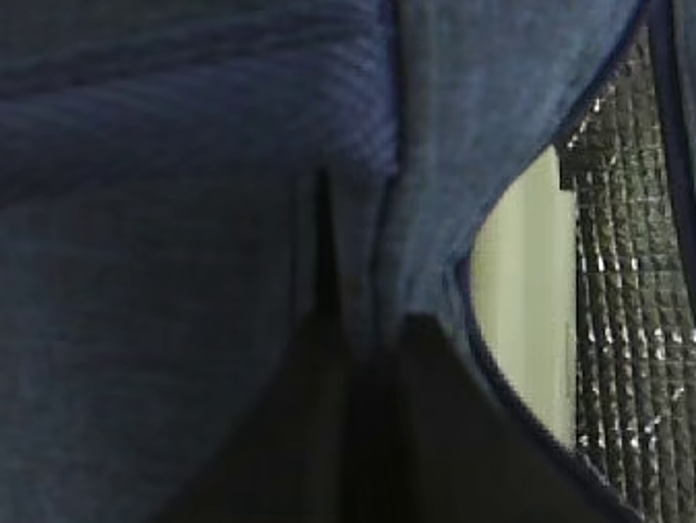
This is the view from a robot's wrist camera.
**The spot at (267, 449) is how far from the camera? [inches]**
3.5in.

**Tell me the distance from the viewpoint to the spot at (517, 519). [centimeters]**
7.8cm.

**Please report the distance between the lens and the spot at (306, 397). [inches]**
3.8in.

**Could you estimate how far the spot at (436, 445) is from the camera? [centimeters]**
9.0cm.

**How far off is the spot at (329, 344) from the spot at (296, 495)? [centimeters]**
3.0cm.

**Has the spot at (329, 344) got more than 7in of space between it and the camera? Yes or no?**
No.

